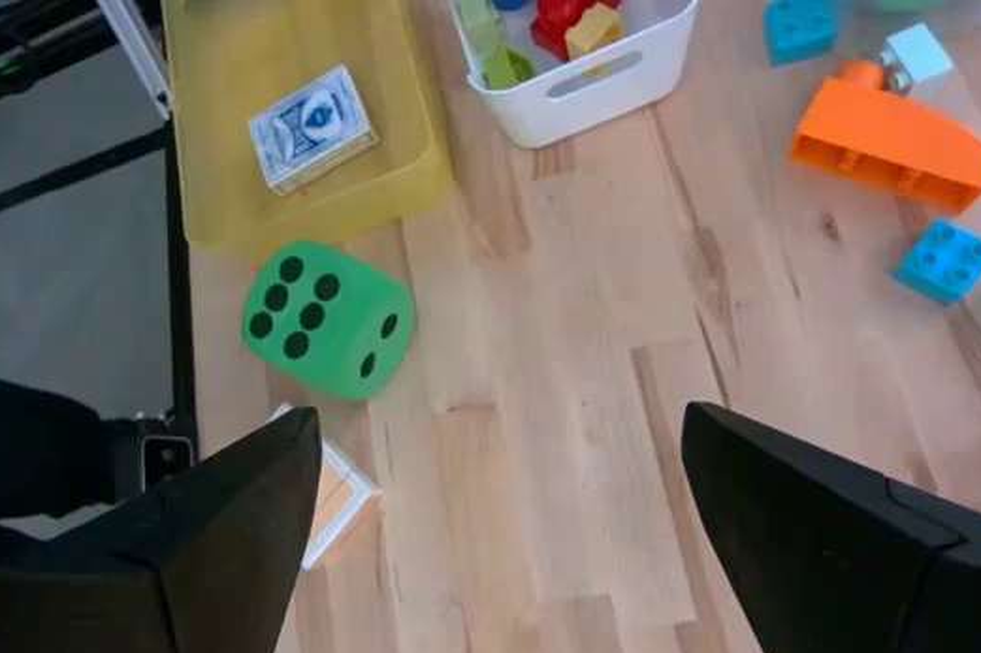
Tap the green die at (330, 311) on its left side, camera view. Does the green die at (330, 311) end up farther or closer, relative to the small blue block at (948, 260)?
closer
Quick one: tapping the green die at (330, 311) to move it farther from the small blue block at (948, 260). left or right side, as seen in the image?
right
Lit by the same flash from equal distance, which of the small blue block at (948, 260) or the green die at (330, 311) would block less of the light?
the small blue block
